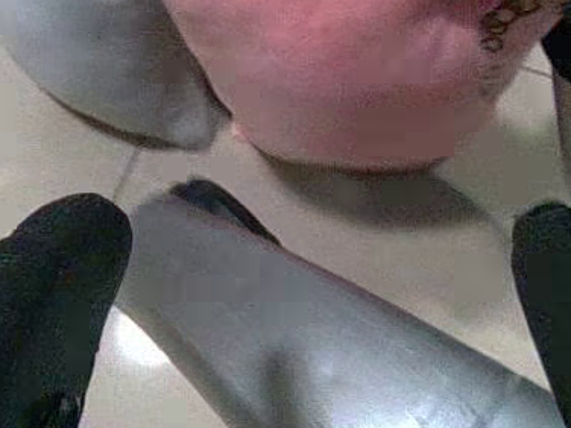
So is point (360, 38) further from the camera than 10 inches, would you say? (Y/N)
Y
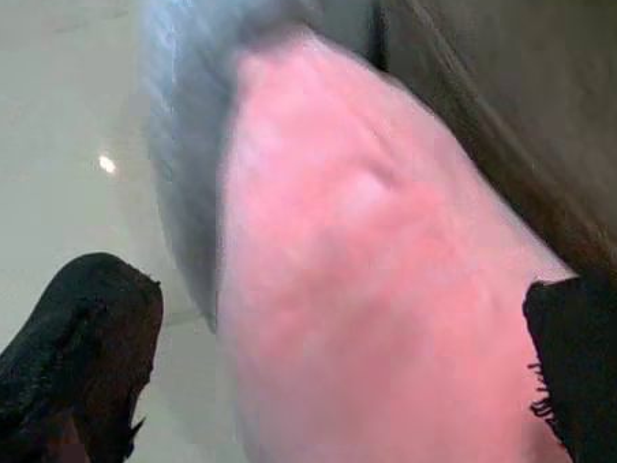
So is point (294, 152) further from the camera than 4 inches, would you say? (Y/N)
Y
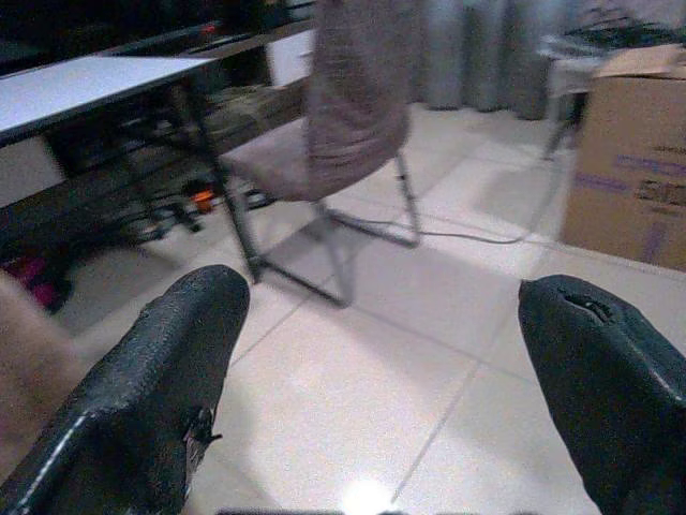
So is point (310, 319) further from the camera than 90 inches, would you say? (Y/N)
N
